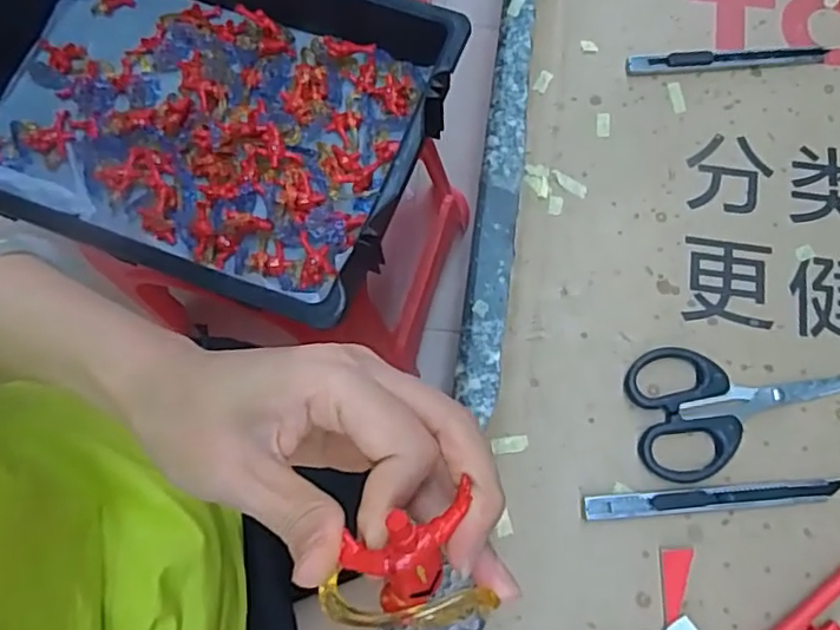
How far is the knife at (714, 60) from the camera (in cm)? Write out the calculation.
Edges: (625, 66), (828, 52)
True size parallel to the image plane ≈ 12.4 cm
Size in the image = √((828 − 625)² + (66 − 52)²) = 203 px
Focal length ≈ 670 px
Distance from the camera = focal length × true size ÷ size in the image = 670 × 12.4 ÷ 203 = 40.9 cm
